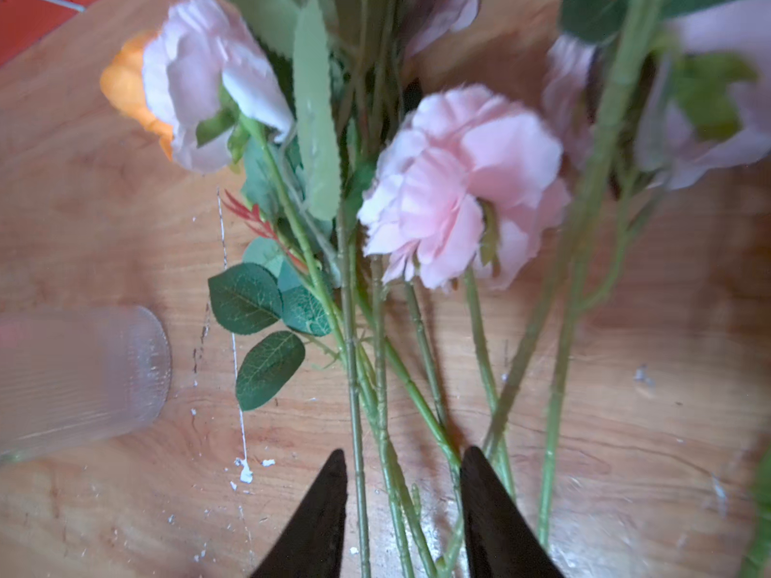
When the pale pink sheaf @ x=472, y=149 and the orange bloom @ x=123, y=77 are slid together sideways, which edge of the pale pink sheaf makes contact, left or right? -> Left.
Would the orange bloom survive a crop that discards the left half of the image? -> No.
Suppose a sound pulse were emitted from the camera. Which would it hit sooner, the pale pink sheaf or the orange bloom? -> The pale pink sheaf.
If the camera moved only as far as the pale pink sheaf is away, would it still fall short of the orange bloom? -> Yes.
